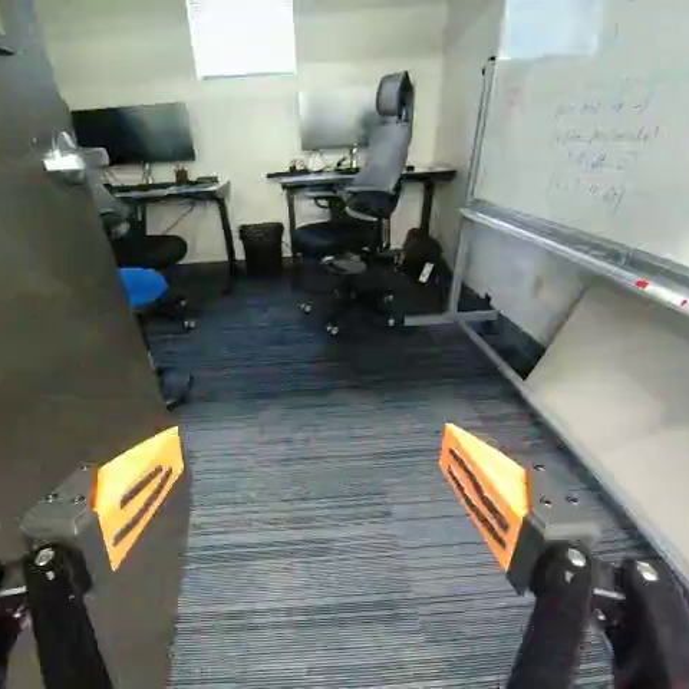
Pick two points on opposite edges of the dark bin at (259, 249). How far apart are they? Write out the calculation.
Actual span ≈ 29.7 cm
Endpoints: (244, 249), (280, 249)
Apparent span = 280 - 244 = 36 px
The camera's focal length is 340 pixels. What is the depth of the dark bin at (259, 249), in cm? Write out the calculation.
Distance from the camera = focal length * actual span / apparent span = 340 * 29.7 / 36 = 280.5 cm
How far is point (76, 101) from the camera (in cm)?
243.9
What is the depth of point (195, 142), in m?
2.620
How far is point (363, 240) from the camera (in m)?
1.811
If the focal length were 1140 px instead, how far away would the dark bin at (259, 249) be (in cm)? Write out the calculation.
Distance from the camera = focal length * actual span / apparent span = 1140 * 29.7 / 36 = 940.5 cm
